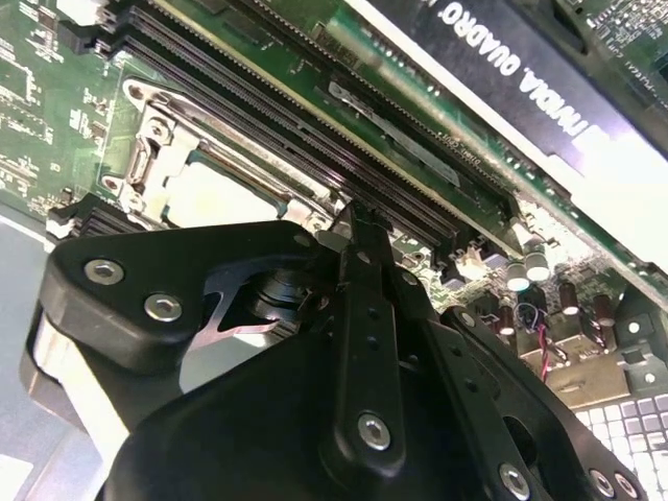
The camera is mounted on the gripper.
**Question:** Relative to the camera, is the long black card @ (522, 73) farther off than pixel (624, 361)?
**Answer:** no

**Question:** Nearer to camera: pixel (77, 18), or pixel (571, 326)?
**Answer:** pixel (77, 18)

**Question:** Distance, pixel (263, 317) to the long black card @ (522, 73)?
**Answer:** 8.1 centimetres

